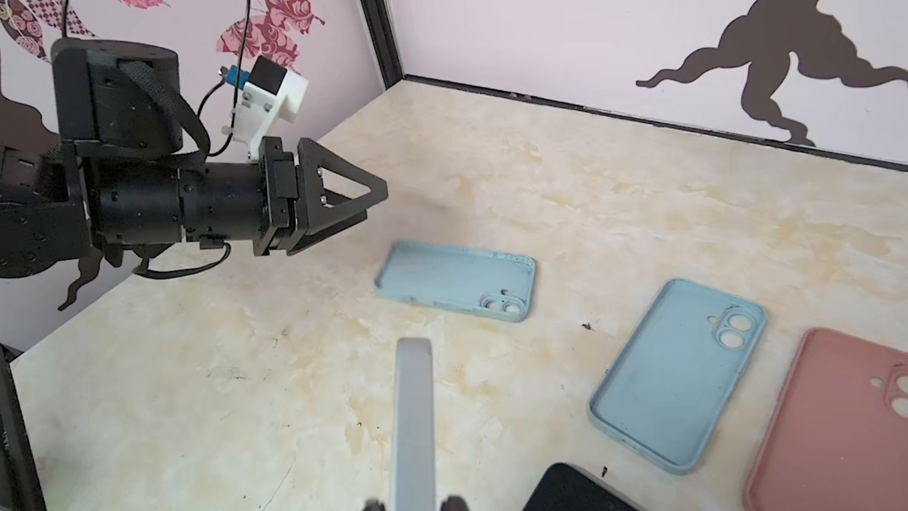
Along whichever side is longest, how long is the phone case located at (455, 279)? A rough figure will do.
Best guess, 167 mm.
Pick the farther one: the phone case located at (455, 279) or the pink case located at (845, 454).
The phone case, by depth.
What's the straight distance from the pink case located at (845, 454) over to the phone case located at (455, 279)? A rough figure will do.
Close to 307 mm.
